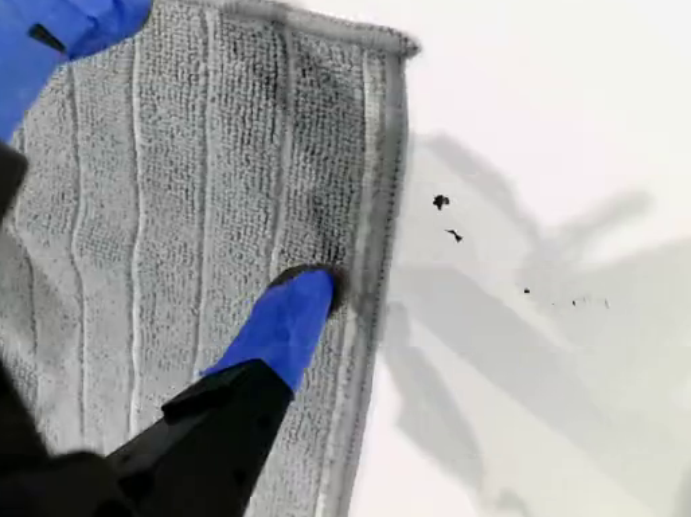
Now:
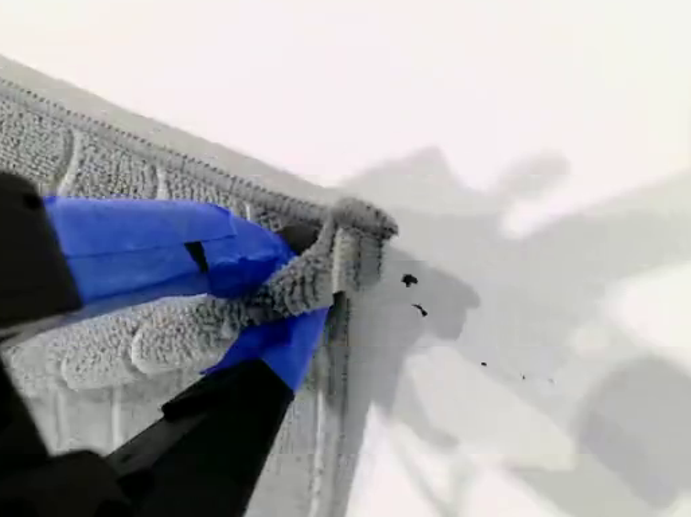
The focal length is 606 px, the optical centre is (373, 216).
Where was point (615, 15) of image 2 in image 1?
out of view
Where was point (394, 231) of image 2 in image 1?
moved
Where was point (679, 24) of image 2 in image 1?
out of view
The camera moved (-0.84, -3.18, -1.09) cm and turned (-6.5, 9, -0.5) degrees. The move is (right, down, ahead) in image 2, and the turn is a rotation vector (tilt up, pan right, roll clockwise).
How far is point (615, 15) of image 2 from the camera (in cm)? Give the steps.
Match in image 1: out of view, so can't triangulate
Depth by eye ≈ 11.0 cm
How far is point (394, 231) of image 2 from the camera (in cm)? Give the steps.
Match in image 1: it moved, so can't triangulate
Depth by eye ≈ 13.4 cm
